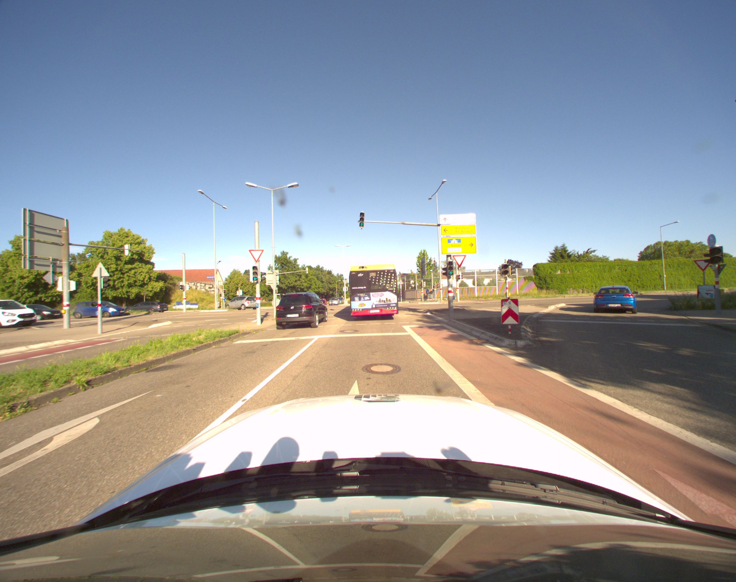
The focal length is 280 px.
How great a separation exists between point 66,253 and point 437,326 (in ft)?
74.8

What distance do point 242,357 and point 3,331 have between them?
70.0 ft

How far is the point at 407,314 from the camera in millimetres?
17764

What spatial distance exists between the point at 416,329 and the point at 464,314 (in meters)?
6.21

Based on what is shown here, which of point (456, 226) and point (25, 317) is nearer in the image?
point (456, 226)

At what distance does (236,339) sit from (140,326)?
427 inches

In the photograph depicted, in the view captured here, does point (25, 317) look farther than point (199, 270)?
No

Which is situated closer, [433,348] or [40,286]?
[433,348]

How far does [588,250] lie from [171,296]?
79550 millimetres

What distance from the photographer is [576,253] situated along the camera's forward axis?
6024 centimetres

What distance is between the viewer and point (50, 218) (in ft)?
55.1

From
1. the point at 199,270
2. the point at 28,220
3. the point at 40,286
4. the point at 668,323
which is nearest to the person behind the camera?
the point at 668,323

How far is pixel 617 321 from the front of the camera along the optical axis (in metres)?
11.5

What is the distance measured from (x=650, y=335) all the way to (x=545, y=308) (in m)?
10.2

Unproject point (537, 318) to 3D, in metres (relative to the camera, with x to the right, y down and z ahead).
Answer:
(8.06, 1.39, 13.55)

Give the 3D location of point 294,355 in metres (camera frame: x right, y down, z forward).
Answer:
(-1.95, 1.61, 6.84)

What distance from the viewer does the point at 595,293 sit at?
53.9 feet

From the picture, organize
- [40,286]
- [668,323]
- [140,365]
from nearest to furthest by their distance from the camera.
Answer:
[140,365], [668,323], [40,286]

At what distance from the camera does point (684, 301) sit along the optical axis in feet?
50.1

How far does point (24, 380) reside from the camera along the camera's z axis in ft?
16.7

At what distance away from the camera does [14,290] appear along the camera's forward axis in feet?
125

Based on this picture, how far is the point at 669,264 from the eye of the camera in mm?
52220

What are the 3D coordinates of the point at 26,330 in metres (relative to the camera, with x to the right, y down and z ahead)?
(-21.36, 2.53, 16.97)
